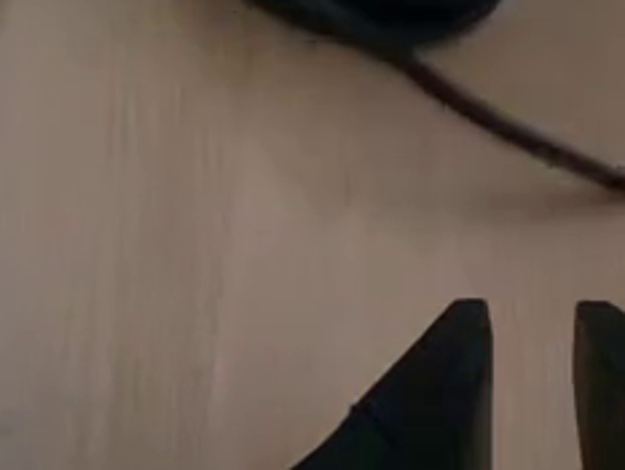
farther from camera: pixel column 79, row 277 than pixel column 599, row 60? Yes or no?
No.

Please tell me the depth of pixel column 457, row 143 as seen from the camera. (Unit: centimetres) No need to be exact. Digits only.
17

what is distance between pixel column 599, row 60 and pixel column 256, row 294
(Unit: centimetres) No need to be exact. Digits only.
9

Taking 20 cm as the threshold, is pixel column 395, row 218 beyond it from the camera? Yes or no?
No.

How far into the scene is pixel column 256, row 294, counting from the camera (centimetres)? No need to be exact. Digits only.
15

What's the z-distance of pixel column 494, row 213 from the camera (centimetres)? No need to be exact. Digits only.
16

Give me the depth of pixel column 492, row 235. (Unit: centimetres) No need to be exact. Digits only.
16

